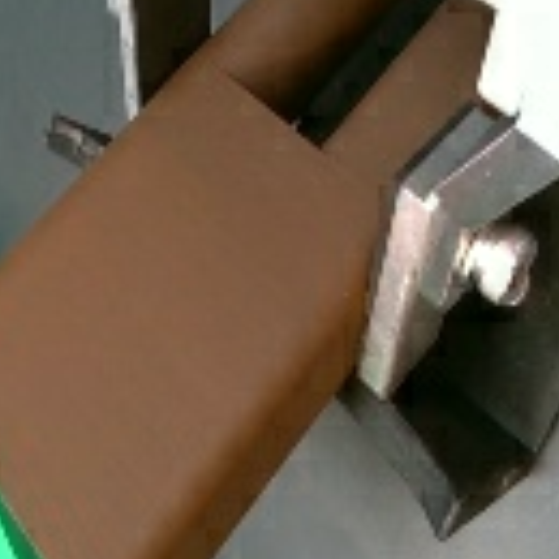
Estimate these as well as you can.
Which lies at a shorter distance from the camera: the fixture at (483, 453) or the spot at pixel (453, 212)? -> The spot at pixel (453, 212), by the look of it.
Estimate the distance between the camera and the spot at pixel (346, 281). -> The camera is 13.7 cm from the spot at pixel (346, 281).
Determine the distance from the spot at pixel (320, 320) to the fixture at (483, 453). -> They're about 4.4 cm apart.
